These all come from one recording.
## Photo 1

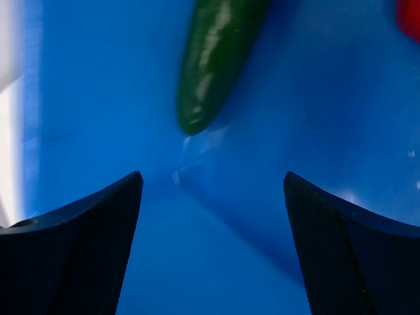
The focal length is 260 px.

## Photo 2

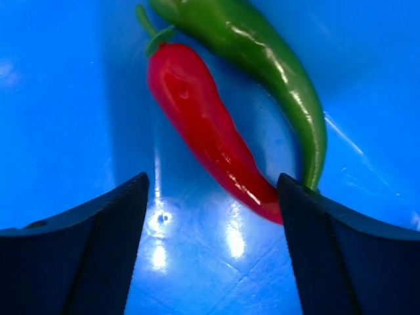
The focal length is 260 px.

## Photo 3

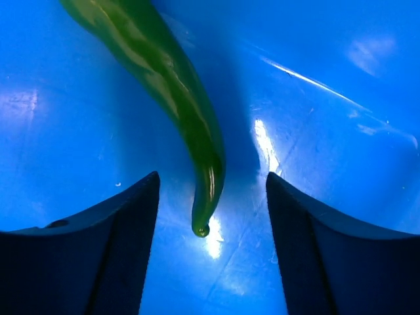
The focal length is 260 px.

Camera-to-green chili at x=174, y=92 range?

~0.126 m

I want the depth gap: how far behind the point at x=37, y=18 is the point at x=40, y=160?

~0.020 m

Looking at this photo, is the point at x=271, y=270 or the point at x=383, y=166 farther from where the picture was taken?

The point at x=383, y=166

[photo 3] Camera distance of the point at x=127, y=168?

~0.160 m

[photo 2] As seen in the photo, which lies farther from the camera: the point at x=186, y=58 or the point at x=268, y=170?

The point at x=268, y=170

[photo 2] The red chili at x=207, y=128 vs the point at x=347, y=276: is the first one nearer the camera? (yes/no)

No

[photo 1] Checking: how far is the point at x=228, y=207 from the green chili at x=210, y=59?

~0.128 m

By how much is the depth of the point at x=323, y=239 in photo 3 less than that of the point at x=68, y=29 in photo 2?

0.071 m

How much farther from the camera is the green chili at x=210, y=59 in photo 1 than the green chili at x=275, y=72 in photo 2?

0.036 m

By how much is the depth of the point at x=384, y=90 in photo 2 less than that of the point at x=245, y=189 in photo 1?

0.052 m

